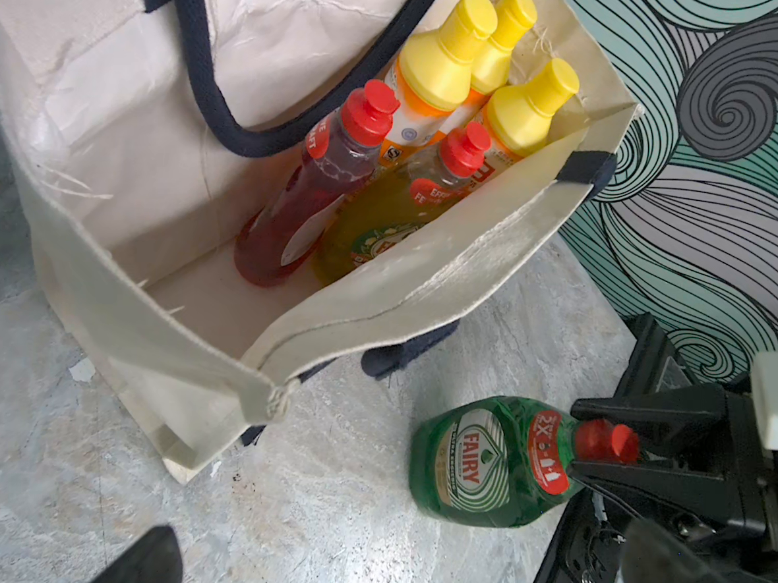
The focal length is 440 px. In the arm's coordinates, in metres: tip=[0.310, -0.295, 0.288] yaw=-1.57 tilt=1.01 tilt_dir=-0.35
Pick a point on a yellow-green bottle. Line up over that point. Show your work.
Yellow-green bottle: at (393, 217)
Where the gripper would land: (210, 524)
Offset right in the image ≈ 0.079 m
Offset up in the image ≈ 0.194 m
Image right, in the arm's axes = (cos(yaw), sin(yaw)) = (cos(-1.57), sin(-1.57)) = (0.001, -1.000)
Image up, in the arm's axes = (-sin(yaw), cos(yaw)) = (1.000, 0.001)
Move = offset right * image right + offset up * image up = 0.079 * (0.001, -1.000) + 0.194 * (1.000, 0.001) = (0.194, -0.079) m
New position = tip + move = (0.310, -0.295) + (0.194, -0.079) = (0.504, -0.374) m
Length of the move = sqrt(0.194^2 + (-0.079)^2) = 0.209 m
Lined up to begin with (within 0.02 m)? 0.209 >= 0.02, so no
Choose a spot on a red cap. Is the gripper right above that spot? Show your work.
Red cap: at (605, 443)
Where the gripper would land: (210, 524)
Offset right in the image ≈ 0.192 m
Offset up in the image ≈ 0.040 m
Image right, in the arm's axes = (cos(yaw), sin(yaw)) = (cos(-1.57), sin(-1.57)) = (0.001, -1.000)
Image up, in the arm's axes = (-sin(yaw), cos(yaw)) = (1.000, 0.001)
Move = offset right * image right + offset up * image up = 0.192 * (0.001, -1.000) + 0.040 * (1.000, 0.001) = (0.040, -0.192) m
New position = tip + move = (0.310, -0.295) + (0.040, -0.192) = (0.350, -0.487) m
Length of the move = sqrt(0.040^2 + (-0.192)^2) = 0.196 m
Lined up (within 0.02 m)? 0.196 >= 0.02, so no
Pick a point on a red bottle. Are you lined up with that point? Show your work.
Red bottle: at (317, 184)
Where the gripper would land: (210, 524)
Offset right in the image ≈ 0.013 m
Offset up in the image ≈ 0.185 m
Image right, in the arm's axes = (cos(yaw), sin(yaw)) = (cos(-1.57), sin(-1.57)) = (0.001, -1.000)
Image up, in the arm's axes = (-sin(yaw), cos(yaw)) = (1.000, 0.001)
Move = offset right * image right + offset up * image up = 0.013 * (0.001, -1.000) + 0.185 * (1.000, 0.001) = (0.185, -0.013) m
New position = tip + move = (0.310, -0.295) + (0.185, -0.013) = (0.495, -0.308) m
Length of the move = sqrt(0.185^2 + (-0.013)^2) = 0.185 m
Lined up (within 0.02 m)? 0.185 >= 0.02, so no
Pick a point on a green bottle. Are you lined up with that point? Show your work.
Green bottle: at (488, 471)
Where the gripper would land: (210, 524)
Offset right in the image ≈ 0.180 m
Offset up in the image ≈ 0.032 m
Image right, in the arm's axes = (cos(yaw), sin(yaw)) = (cos(-1.57), sin(-1.57)) = (0.001, -1.000)
Image up, in the arm's axes = (-sin(yaw), cos(yaw)) = (1.000, 0.001)
Move = offset right * image right + offset up * image up = 0.180 * (0.001, -1.000) + 0.032 * (1.000, 0.001) = (0.032, -0.180) m
New position = tip + move = (0.310, -0.295) + (0.032, -0.180) = (0.342, -0.475) m
Length of the move = sqrt(0.032^2 + (-0.180)^2) = 0.183 m
Lined up (within 0.02 m)? 0.183 >= 0.02, so no
